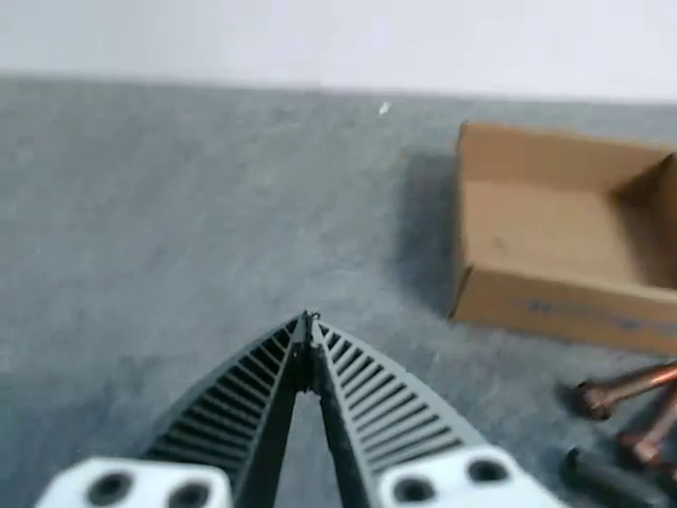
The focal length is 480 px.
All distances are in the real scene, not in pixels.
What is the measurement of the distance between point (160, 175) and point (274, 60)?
168 mm

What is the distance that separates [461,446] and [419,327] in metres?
0.203

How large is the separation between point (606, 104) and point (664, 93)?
0.052 m

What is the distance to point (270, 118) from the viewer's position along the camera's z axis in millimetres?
431

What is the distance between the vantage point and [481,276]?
9.84 inches

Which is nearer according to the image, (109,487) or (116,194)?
(109,487)

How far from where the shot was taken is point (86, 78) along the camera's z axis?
46.0 centimetres

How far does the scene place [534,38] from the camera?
0.430 metres

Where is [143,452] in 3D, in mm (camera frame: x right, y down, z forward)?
(-33, 33, 81)

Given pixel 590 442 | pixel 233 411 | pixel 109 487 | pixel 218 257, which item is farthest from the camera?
pixel 218 257

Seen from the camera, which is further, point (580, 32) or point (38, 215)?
point (580, 32)

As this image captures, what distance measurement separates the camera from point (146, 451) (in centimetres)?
8.2

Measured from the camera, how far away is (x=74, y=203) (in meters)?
0.335

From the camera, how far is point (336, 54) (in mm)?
446

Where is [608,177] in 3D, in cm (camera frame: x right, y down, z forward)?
(20.3, -5.8, 35.8)

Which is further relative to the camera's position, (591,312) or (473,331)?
(473,331)

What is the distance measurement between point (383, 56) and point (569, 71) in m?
0.176

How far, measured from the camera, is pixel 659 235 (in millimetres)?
340

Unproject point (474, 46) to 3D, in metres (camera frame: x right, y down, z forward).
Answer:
(0.124, -0.190, 0.436)

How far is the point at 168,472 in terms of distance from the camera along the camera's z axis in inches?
2.89

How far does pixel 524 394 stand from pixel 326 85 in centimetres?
33.9

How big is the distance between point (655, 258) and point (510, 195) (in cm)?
10.6

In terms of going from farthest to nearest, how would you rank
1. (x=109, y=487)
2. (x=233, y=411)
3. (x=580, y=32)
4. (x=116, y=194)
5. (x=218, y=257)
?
(x=580, y=32), (x=116, y=194), (x=218, y=257), (x=233, y=411), (x=109, y=487)
